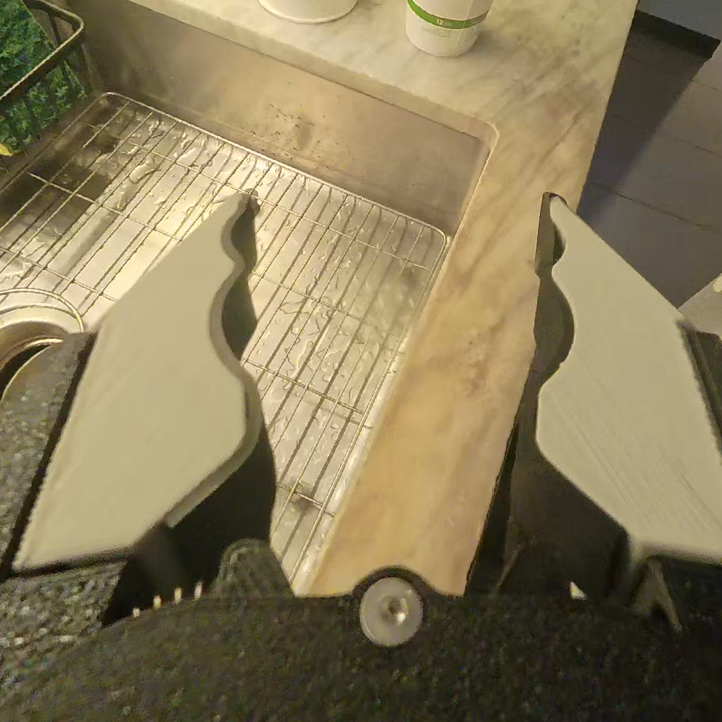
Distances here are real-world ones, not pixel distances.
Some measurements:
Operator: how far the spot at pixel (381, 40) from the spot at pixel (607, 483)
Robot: 45.5 cm
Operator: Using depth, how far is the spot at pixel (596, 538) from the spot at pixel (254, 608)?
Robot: 4.0 cm
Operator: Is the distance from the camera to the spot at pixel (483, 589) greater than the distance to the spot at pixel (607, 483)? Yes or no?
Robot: Yes
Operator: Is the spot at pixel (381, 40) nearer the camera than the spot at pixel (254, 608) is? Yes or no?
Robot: No
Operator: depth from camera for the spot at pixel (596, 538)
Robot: 7.0 cm
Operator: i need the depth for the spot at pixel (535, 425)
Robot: 7.8 cm
